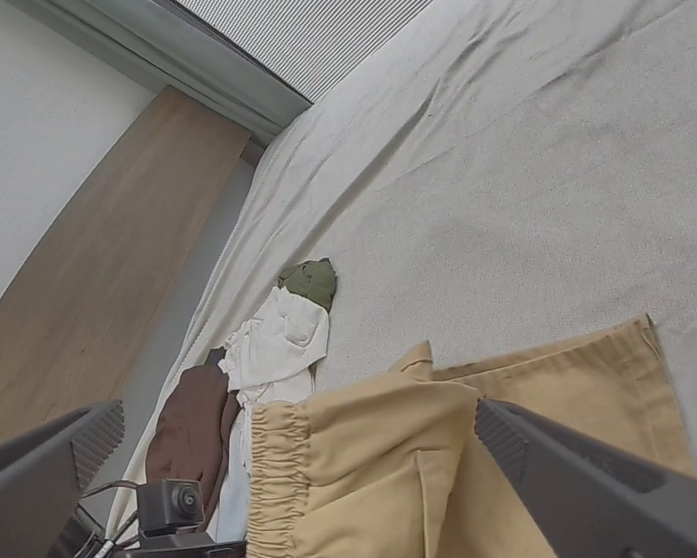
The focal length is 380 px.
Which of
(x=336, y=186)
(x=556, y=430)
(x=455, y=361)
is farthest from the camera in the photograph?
(x=336, y=186)

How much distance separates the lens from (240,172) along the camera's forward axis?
4.576ft

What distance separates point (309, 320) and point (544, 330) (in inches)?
12.22

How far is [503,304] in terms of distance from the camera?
331 mm

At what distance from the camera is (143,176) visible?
1076mm

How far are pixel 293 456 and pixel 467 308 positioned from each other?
9.31 inches

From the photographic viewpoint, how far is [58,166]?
0.93 meters

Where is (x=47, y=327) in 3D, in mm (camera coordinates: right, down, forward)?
(-754, 152, 795)

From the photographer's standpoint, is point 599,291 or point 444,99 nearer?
point 599,291

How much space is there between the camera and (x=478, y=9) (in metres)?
0.62

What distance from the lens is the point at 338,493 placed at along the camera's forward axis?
17.4 centimetres

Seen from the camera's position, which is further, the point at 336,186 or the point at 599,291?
the point at 336,186

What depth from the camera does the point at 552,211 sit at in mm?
328

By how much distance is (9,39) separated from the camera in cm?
85.2

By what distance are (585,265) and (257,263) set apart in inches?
26.76

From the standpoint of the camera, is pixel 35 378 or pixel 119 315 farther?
pixel 119 315

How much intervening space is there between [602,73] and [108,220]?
1169 millimetres

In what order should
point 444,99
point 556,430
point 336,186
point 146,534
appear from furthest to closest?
point 336,186
point 444,99
point 146,534
point 556,430

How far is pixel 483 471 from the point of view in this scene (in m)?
0.24

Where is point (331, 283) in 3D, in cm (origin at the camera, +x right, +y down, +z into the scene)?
(-2.4, 0.6, 54.9)

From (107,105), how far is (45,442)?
57.91 inches

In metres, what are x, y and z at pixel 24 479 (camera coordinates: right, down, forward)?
(-0.055, 0.038, 0.049)

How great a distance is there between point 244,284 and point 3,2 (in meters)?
1.50
